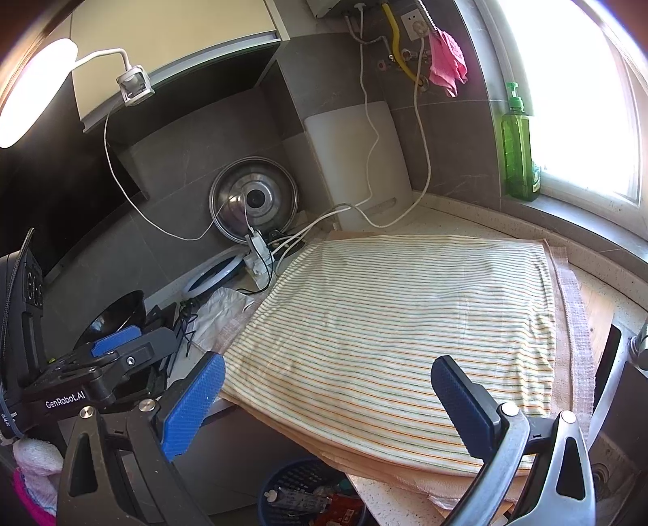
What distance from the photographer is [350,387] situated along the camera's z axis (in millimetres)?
306

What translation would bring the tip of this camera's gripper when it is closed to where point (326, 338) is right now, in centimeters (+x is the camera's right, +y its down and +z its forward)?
(-0.1, 6.1, 28.0)

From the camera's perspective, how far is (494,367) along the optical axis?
0.25 metres

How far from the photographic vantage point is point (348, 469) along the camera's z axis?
0.23m

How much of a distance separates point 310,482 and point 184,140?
111.5 cm

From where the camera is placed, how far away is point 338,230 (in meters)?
0.72

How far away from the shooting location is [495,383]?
23.0 centimetres

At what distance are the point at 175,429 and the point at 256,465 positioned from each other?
0.71 m

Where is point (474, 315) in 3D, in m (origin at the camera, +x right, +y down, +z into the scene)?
(0.223, 0.054, 0.326)

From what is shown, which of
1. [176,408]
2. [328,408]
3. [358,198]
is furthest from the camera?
[358,198]

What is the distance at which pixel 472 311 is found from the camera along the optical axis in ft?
1.09

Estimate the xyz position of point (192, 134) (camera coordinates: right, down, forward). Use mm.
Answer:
(-436, -474, 625)

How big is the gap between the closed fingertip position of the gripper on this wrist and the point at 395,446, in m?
0.19

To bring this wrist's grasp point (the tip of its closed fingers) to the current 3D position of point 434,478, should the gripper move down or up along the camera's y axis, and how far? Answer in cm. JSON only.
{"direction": "down", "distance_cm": 16.8}

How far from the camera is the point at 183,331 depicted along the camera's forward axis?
534mm

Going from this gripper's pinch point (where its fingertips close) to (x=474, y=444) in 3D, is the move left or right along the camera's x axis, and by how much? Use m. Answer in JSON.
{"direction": "right", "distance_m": 0.052}

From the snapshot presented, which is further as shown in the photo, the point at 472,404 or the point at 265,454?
the point at 265,454

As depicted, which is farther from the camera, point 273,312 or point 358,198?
point 358,198

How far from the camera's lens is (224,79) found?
1.555 feet

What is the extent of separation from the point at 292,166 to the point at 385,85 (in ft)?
1.38

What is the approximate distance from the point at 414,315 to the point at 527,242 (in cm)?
32.2

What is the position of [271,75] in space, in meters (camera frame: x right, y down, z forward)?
(-0.159, -0.588, 0.525)

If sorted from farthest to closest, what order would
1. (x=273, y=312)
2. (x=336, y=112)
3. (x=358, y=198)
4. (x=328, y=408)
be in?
1. (x=358, y=198)
2. (x=336, y=112)
3. (x=273, y=312)
4. (x=328, y=408)

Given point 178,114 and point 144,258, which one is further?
point 144,258

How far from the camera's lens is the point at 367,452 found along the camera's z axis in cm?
22.8

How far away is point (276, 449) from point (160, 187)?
0.88 meters

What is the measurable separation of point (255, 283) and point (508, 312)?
56.6 cm
